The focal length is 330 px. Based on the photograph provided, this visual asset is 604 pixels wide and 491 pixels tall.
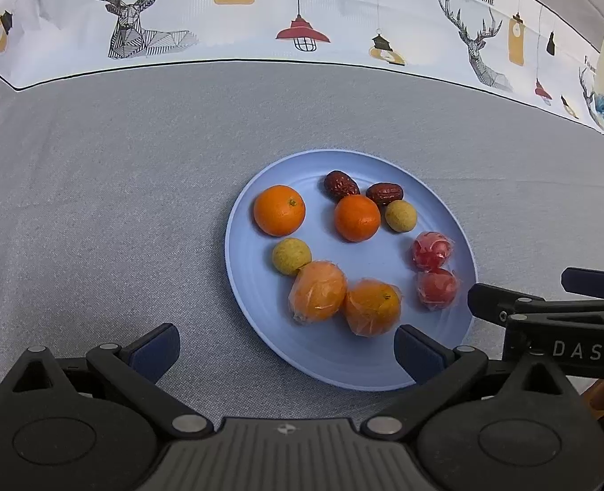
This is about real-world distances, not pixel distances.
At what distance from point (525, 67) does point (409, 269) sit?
0.699 m

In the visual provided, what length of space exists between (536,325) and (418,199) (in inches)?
8.06

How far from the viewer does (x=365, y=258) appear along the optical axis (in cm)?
26.1

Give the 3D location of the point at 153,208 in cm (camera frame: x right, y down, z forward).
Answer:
(-11.9, -3.0, 24.6)

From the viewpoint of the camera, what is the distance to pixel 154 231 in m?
0.236

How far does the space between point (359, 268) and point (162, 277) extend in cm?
14.7

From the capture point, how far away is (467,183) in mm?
344

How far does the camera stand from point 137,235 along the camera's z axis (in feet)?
0.760

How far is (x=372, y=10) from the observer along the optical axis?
441 millimetres

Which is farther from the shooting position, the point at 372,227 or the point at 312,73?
the point at 312,73

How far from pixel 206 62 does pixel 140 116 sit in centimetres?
12.6

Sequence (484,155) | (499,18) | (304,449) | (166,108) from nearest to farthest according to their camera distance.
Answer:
(304,449) < (166,108) < (484,155) < (499,18)

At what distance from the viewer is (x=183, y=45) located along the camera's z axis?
0.367 meters

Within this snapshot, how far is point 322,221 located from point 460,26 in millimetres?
554

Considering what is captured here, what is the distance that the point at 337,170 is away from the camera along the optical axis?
0.919 feet

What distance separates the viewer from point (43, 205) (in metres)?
0.222

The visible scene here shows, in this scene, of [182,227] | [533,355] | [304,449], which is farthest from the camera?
[182,227]

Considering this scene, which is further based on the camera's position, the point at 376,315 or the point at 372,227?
the point at 372,227

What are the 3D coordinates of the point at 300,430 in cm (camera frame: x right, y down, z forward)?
(0.0, 3.7, 5.9)

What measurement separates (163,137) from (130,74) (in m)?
0.135

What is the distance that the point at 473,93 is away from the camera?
0.478 meters

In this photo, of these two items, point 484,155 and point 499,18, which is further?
point 499,18

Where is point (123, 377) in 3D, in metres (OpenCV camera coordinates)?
(-0.047, 0.035, 0.073)
